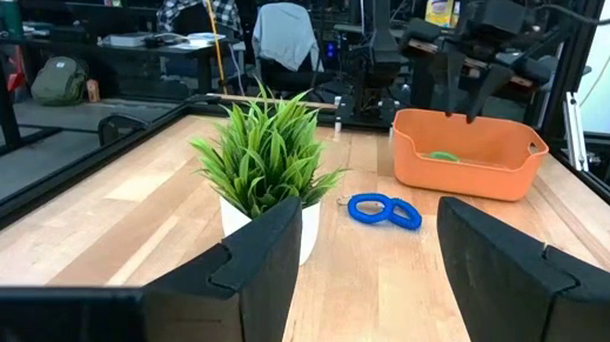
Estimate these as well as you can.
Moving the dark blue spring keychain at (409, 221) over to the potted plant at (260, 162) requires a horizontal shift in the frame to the left.
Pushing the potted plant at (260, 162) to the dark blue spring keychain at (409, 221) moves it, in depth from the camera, farther
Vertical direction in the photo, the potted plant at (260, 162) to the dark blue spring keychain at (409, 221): down.
